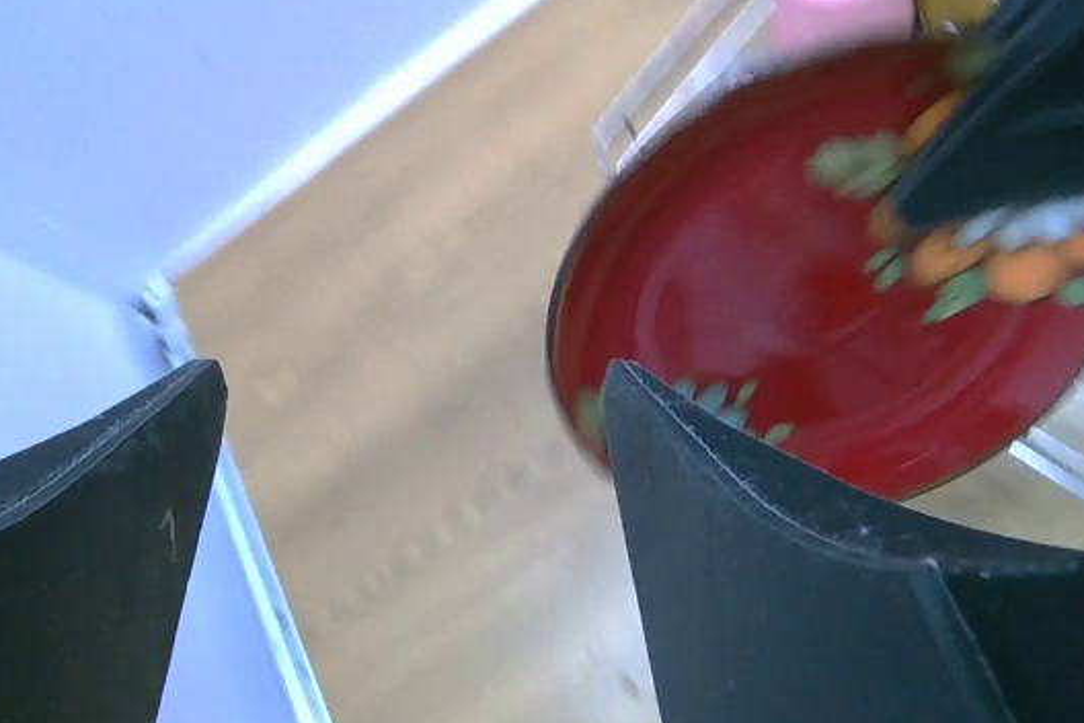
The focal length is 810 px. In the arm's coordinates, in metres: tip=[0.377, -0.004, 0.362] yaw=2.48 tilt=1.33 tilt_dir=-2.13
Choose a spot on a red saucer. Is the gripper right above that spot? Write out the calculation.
Red saucer: pixel (713, 270)
Going straight down, the gripper lands at: (681, 561)
Error right in the picture ≈ 0.051 m
Error up in the picture ≈ 0.053 m
Picture right, in the arm's axes = (cos(yaw), sin(yaw)) = (cos(2.48), sin(2.48)) = (-0.789, 0.614)
Picture up, in the arm's axes = (-sin(yaw), cos(yaw)) = (-0.614, -0.789)
Move = error right × picture right + error up × picture up = 0.051 × (-0.789, 0.614) + 0.053 × (-0.614, -0.789) = (-0.073, -0.011) m
Goal = tip + move = (0.377, -0.004) + (-0.073, -0.011) = (0.304, -0.015) m
Distance to move = √((-0.073)² + (-0.011)²) = 0.074 m
Lined up (within 0.02 m)? 0.074 ≥ 0.02, so no
